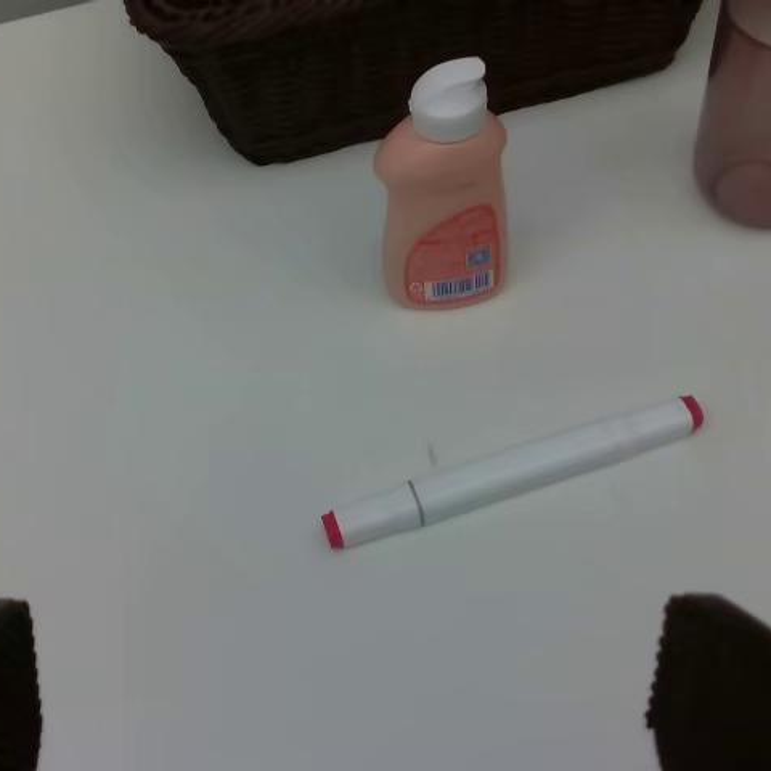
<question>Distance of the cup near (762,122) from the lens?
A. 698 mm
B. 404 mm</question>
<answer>B. 404 mm</answer>
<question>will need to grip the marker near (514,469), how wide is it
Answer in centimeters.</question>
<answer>1.7 cm</answer>
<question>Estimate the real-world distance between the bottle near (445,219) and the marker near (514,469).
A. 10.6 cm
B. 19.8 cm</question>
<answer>A. 10.6 cm</answer>
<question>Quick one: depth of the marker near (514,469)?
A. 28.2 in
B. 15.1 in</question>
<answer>B. 15.1 in</answer>
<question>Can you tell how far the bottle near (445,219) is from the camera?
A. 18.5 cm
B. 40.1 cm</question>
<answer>B. 40.1 cm</answer>
